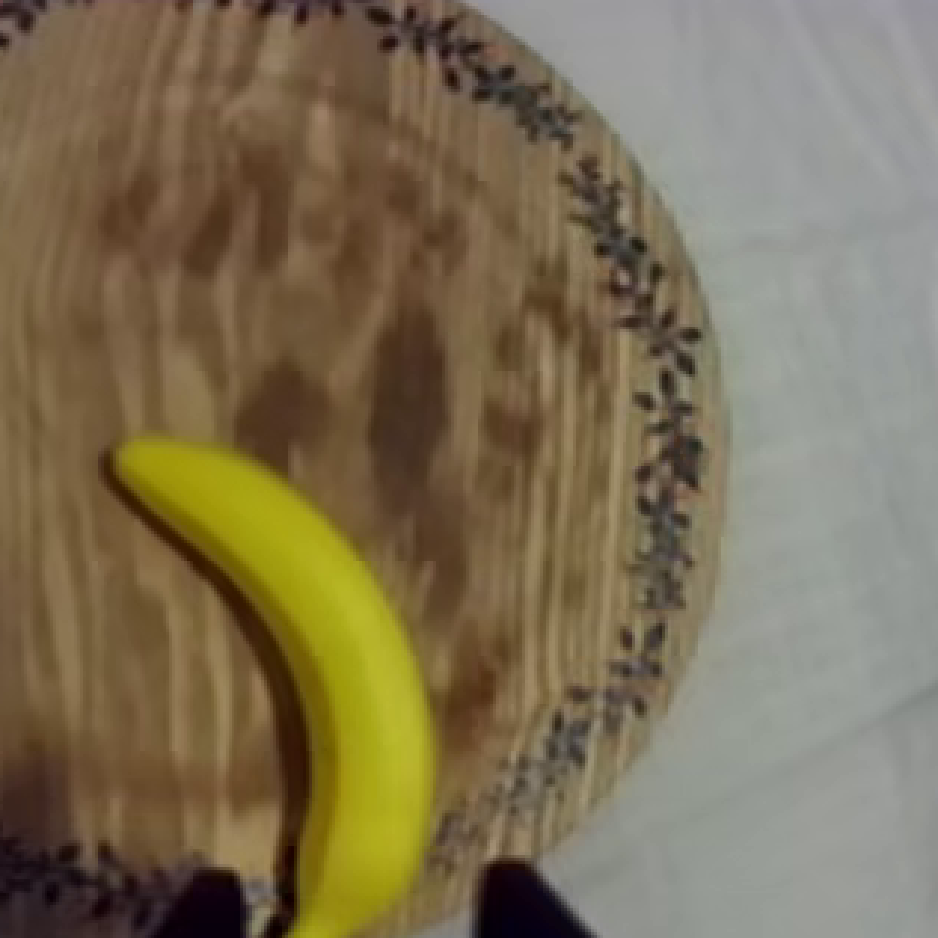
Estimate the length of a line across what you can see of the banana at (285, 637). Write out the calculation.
Actual size ≈ 14.6 cm
Endpoints: (233, 451), (367, 925)
Size in pixels = sqrt((367 - 233)^2 + (925 - 451)^2) = 493 px
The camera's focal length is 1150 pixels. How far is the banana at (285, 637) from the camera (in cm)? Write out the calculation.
Distance = focal length * actual size / size in pixels = 1150 * 14.6 / 493 = 34.1 cm
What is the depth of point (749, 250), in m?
0.397
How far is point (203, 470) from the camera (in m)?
0.337
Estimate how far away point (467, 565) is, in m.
0.366
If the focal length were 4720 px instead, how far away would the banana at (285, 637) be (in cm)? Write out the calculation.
Distance = focal length * actual size / size in pixels = 4720 * 14.6 / 493 = 139.8 cm
